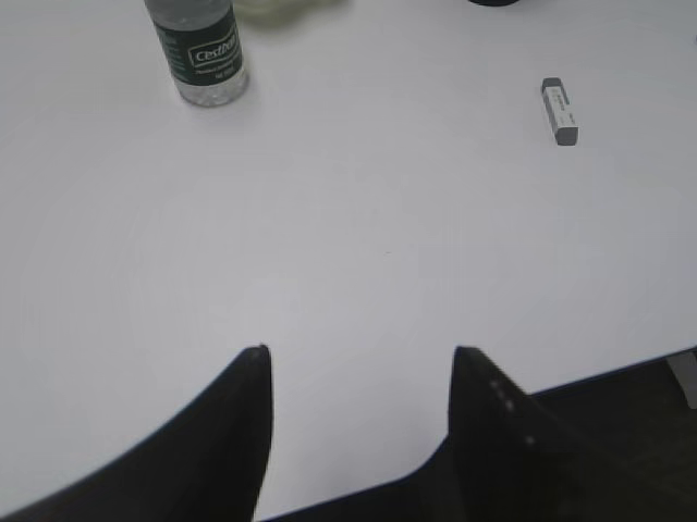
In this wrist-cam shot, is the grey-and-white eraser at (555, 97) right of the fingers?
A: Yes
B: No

A

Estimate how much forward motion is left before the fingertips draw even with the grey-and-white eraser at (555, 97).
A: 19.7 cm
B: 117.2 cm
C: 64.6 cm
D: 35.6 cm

D

